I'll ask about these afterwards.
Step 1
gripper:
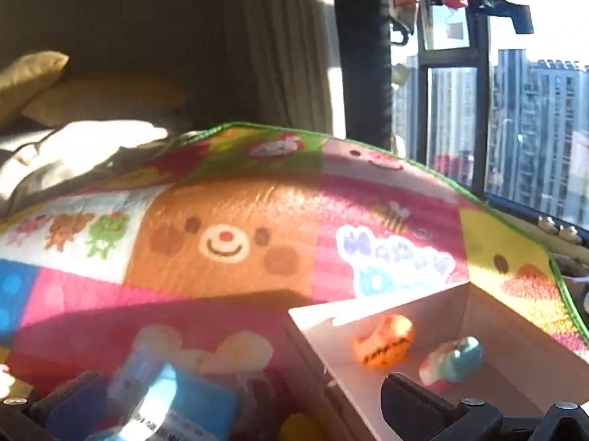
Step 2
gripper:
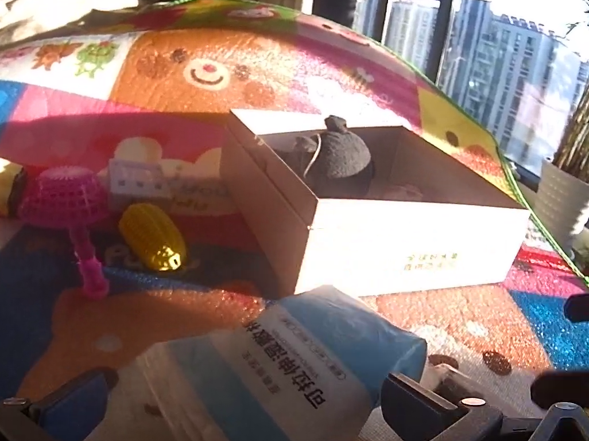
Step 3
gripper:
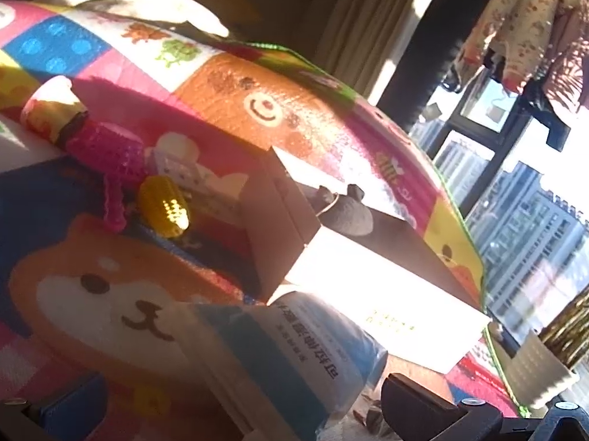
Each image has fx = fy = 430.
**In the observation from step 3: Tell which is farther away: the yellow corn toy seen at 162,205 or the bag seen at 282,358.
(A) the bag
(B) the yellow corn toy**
(B) the yellow corn toy

